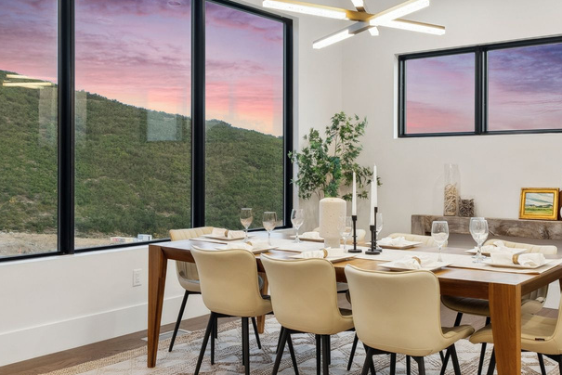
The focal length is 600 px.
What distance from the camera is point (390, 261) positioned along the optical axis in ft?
9.50

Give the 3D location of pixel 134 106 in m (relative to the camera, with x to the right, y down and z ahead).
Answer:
(-1.11, -0.62, 4.69)

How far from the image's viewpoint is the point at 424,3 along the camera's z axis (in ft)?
9.70

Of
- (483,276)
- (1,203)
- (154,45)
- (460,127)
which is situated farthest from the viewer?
(460,127)

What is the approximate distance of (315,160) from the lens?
5887 millimetres

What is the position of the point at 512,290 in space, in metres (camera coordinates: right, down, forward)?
(0.90, 0.40, 2.27)

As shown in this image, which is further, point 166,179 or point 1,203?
point 166,179

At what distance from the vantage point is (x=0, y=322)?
3780mm

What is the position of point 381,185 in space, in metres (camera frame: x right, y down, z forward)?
(1.05, -0.02, 6.15)

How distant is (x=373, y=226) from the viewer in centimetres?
322

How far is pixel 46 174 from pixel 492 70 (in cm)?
392

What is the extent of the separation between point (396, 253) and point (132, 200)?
2272mm

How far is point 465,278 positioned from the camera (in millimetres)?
2441

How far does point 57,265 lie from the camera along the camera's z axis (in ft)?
13.3

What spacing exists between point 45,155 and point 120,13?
4.07 ft

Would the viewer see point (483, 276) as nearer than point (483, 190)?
Yes

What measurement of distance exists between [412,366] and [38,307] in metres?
2.38

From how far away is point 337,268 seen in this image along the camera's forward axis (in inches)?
113

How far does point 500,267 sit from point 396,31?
385cm

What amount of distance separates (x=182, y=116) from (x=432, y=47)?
8.27 ft

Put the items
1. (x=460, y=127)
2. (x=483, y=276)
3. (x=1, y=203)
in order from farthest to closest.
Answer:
1. (x=460, y=127)
2. (x=1, y=203)
3. (x=483, y=276)

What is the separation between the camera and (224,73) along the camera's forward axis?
17.7ft

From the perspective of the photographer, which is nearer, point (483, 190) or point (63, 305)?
point (63, 305)
